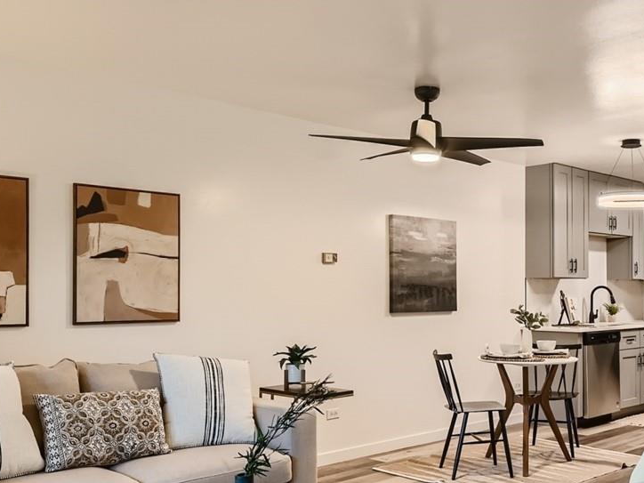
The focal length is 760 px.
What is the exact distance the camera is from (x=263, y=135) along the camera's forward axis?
5417 mm

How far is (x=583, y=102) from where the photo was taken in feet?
16.3

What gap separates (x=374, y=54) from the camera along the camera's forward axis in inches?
161

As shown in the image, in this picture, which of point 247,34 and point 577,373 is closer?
point 247,34

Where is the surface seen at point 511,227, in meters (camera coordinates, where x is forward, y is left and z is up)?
(7.18, -1.84, 0.14)

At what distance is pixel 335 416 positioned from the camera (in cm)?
564

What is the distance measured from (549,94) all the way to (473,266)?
2.33 metres

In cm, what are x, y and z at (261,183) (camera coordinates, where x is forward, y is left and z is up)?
(538, 39, 39)

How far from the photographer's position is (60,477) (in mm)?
3487

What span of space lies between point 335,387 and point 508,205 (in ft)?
8.73

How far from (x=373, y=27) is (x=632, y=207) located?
4.31 metres

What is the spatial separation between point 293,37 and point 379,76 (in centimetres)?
77

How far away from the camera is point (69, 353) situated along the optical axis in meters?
4.52

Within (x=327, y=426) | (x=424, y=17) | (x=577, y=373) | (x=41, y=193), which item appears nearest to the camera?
(x=424, y=17)

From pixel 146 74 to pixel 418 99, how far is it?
1.62 m

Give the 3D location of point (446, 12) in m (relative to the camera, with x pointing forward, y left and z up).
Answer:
(3.46, -0.58, 1.03)

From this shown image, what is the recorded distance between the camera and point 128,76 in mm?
4688

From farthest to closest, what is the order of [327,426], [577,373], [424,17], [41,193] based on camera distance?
[577,373], [327,426], [41,193], [424,17]

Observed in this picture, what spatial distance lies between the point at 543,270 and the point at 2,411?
514 centimetres

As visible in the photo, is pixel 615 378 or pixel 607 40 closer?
pixel 607 40

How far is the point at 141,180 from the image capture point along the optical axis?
4.83 meters

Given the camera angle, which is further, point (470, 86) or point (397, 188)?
point (397, 188)

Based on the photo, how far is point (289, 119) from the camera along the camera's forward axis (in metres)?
5.55
